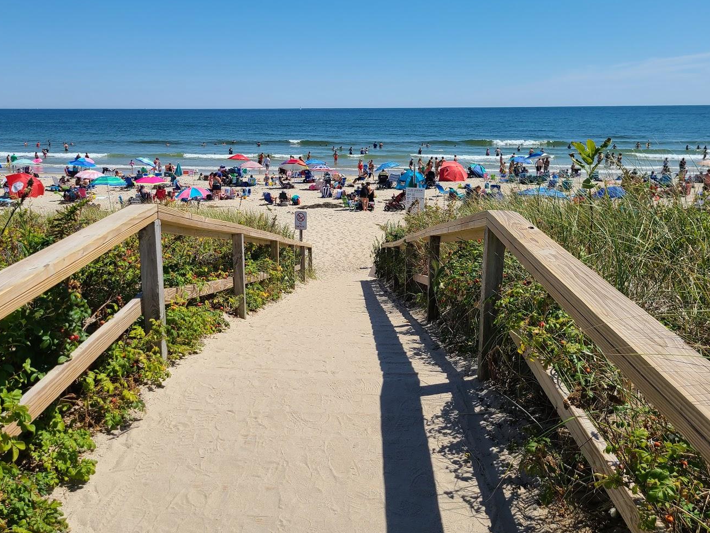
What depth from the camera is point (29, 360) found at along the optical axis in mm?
2177

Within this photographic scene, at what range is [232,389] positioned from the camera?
10.8 feet

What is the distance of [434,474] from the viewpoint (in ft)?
8.18

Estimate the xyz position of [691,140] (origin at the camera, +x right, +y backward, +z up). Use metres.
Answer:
(35.66, -62.09, 13.41)

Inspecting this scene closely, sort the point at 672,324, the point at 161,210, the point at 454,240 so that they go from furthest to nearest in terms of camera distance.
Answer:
1. the point at 454,240
2. the point at 161,210
3. the point at 672,324

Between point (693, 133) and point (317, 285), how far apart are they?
244ft

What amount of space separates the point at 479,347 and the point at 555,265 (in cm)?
136

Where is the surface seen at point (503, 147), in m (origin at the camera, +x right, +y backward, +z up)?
(14.69, -57.48, 11.85)

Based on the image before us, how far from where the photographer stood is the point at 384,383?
11.3 feet

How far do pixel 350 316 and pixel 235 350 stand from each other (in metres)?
2.27

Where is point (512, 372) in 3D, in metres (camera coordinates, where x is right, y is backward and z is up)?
(0.83, -3.08, -0.56)

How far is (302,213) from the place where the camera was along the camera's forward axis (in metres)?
13.5

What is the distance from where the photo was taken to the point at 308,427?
9.48 ft

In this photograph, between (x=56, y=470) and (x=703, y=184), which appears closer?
(x=56, y=470)

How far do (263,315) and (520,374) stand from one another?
11.4ft

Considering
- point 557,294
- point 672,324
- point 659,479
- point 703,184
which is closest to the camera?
point 659,479

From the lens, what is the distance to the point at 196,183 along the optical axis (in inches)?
1201

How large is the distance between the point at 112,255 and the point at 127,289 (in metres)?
0.28

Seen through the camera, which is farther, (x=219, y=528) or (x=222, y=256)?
(x=222, y=256)

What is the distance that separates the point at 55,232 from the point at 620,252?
117 inches

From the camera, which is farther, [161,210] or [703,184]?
[703,184]

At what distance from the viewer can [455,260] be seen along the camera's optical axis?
4815 millimetres

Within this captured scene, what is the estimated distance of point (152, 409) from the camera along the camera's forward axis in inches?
118
